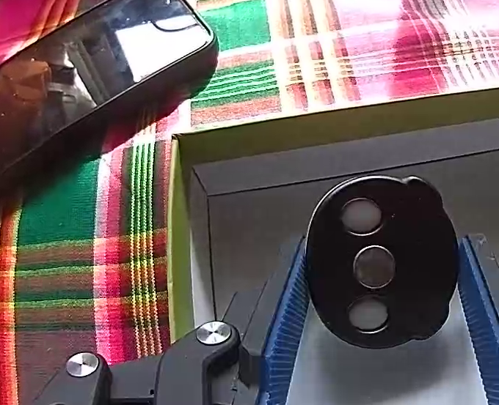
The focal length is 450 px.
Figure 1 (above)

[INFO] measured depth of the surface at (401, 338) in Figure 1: 11.2 centimetres
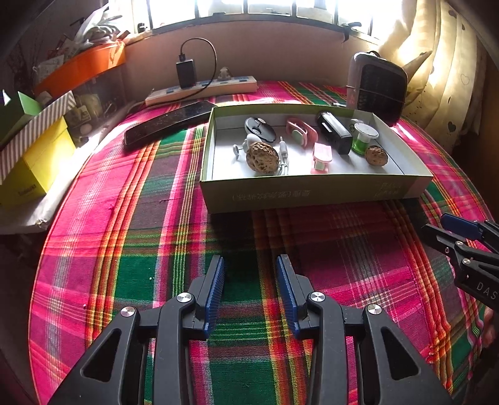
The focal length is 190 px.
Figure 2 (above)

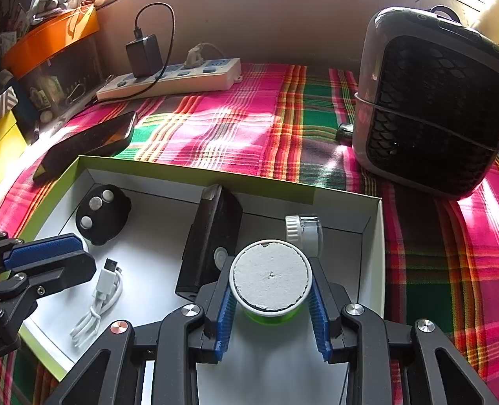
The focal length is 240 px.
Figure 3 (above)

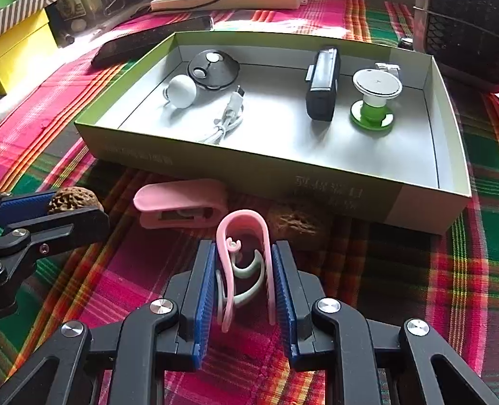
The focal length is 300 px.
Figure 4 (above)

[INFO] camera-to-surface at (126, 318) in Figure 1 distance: 14.2 centimetres
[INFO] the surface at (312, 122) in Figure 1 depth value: 12.6 centimetres
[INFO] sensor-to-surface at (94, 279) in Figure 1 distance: 15.1 centimetres
